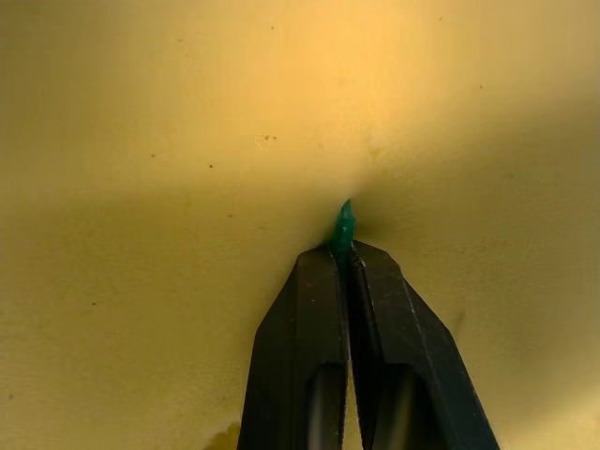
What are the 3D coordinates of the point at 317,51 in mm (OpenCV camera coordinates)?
(5, -39, 84)

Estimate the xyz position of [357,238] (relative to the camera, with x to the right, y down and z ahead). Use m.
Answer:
(0.016, 0.005, 0.098)

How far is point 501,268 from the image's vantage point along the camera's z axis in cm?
10.5

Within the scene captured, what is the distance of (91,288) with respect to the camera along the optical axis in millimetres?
80

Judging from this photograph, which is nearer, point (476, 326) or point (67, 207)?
point (67, 207)

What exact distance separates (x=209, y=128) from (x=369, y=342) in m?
0.056

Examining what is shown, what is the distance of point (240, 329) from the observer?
9.0cm

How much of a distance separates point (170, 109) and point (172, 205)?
0.069ft

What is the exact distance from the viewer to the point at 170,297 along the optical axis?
8.4cm

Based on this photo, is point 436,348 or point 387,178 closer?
point 436,348

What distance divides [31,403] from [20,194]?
0.152ft

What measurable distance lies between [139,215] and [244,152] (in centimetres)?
2.7

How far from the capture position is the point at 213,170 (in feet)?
0.274

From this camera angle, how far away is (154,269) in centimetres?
8.3

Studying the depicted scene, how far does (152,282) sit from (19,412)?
0.040m

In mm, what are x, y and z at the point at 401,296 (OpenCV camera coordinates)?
(20, 15, 69)

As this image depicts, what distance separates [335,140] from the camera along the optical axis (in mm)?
90

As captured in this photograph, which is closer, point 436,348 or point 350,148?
point 436,348

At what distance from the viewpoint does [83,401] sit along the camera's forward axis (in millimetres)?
82

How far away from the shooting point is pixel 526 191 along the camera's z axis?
10.4cm
